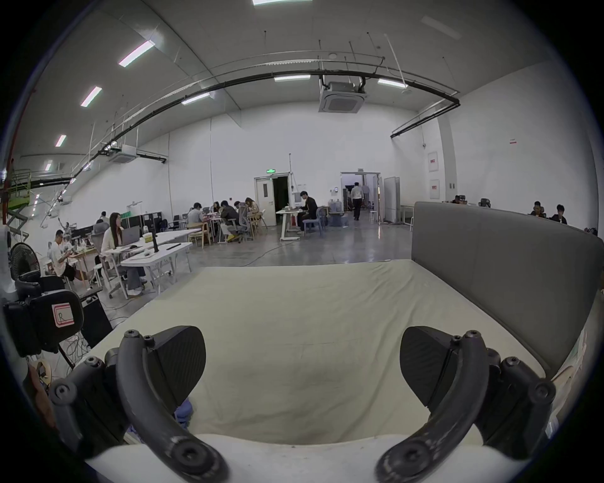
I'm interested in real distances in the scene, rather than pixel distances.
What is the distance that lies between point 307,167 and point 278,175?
1.223 m

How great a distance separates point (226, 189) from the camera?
22.936ft

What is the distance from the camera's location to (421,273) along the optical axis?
3.664 feet

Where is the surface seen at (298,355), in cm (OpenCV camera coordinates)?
(-1.5, 41.9, 57.3)

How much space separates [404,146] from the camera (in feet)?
21.010

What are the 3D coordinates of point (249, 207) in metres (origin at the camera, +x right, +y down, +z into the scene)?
(-1.741, -1.136, 5.703)

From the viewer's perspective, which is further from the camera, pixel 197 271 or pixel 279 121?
pixel 279 121

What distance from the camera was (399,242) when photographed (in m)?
3.899

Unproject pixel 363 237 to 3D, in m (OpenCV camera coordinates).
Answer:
(1.635, -0.116, 4.601)

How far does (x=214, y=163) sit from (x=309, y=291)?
7.760m

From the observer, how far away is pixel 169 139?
6285 millimetres

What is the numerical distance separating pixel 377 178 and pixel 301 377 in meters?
7.811

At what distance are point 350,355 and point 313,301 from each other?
420 millimetres

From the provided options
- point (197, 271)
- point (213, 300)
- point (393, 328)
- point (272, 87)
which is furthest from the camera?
point (272, 87)

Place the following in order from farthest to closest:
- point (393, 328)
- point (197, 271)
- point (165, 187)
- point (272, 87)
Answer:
1. point (165, 187)
2. point (272, 87)
3. point (197, 271)
4. point (393, 328)

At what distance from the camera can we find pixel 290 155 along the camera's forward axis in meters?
6.673

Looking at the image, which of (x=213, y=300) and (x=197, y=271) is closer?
(x=213, y=300)

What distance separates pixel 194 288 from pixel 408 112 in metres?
9.843

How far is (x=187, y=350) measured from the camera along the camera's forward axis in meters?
0.114

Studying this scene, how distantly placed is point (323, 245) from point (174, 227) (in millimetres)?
7410

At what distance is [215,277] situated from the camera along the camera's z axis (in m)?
1.305

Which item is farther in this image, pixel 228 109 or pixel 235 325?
pixel 228 109

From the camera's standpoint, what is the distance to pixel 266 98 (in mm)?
5539
